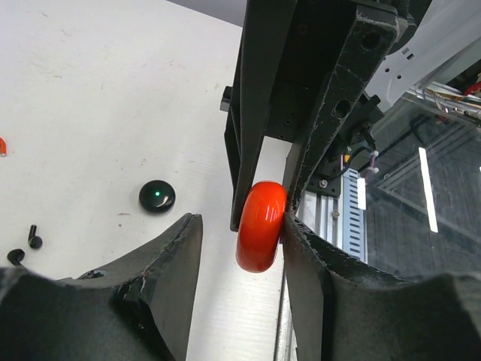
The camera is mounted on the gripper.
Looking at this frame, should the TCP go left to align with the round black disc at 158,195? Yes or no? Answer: yes
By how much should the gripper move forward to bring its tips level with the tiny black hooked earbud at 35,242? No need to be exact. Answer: approx. 84 mm
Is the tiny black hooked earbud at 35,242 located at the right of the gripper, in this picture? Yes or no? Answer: no
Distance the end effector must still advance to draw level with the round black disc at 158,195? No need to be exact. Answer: approx. 162 mm
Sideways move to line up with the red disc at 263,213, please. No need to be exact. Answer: right by 11 mm
